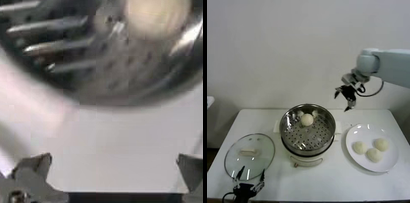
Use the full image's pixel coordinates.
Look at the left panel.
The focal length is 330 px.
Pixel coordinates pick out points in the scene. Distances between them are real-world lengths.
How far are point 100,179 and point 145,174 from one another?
75 millimetres

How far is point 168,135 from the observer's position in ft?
1.829

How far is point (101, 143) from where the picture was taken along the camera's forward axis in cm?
52.5

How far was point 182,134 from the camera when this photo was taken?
564mm

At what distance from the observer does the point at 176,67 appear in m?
0.348

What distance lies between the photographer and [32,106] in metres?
0.494

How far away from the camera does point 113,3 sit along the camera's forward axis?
379 mm

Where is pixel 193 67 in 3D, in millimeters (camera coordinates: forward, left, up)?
(337, -93, 34)

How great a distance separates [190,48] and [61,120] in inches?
9.25

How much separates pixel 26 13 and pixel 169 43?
15.9 cm

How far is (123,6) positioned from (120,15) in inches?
0.42

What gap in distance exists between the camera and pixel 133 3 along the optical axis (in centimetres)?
36.4

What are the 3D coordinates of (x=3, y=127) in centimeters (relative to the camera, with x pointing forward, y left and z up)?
(48.3, 14.1, -3.8)

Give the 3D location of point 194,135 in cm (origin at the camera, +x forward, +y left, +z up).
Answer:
(57.1, -15.7, -5.6)

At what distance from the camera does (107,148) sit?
528 millimetres

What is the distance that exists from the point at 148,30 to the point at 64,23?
9.3 cm

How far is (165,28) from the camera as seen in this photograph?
14.37 inches
